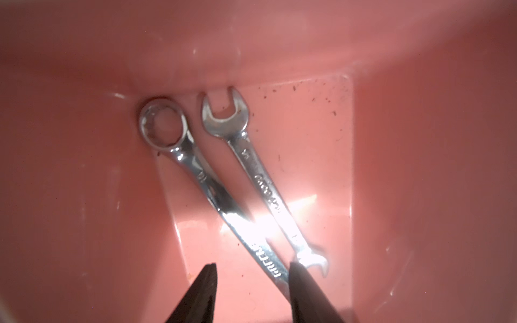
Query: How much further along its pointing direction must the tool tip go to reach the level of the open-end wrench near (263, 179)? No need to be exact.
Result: 0.04 metres
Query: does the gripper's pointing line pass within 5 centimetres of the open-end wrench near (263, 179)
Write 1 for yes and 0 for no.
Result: 1
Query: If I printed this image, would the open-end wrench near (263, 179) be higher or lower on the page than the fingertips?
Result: higher
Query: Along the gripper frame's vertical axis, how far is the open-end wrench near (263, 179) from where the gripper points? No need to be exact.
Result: 0.02 metres up
